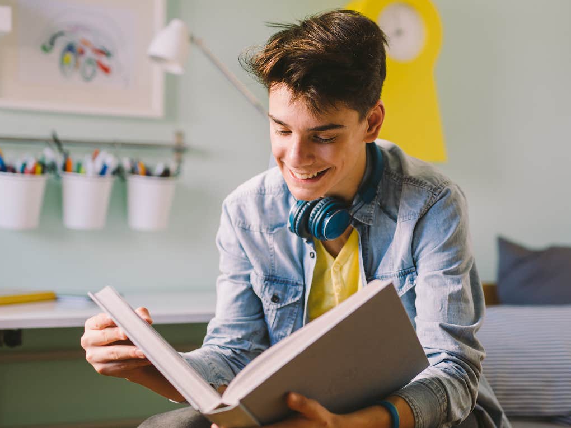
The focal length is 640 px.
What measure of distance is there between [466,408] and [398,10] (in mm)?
1481

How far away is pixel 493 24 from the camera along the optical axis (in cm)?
234

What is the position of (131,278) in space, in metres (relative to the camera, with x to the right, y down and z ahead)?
(-0.48, 0.20, 2.02)

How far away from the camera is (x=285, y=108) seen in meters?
1.01

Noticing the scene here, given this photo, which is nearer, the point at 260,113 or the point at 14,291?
the point at 14,291

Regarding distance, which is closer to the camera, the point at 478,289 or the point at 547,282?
the point at 478,289

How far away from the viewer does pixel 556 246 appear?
2080 millimetres

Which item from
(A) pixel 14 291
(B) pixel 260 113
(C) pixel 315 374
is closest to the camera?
(C) pixel 315 374

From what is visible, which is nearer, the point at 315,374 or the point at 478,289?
the point at 315,374

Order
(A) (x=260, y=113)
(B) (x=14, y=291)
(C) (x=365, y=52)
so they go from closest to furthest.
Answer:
(C) (x=365, y=52), (B) (x=14, y=291), (A) (x=260, y=113)

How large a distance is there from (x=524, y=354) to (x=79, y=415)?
1.34m

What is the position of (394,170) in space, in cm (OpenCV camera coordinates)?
(21, -8, 122)

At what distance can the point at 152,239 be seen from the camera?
6.69ft

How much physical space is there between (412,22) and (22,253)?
56.6 inches

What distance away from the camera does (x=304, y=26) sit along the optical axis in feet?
3.47

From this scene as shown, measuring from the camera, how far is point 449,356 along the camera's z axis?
1027 mm

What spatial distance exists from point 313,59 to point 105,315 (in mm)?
512

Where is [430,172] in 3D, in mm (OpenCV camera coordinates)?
(275, -79, 1198)

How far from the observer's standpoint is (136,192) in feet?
6.29

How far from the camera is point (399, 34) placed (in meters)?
2.12

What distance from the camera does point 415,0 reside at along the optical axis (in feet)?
6.97

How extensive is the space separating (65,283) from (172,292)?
1.05 feet

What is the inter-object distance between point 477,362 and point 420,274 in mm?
176
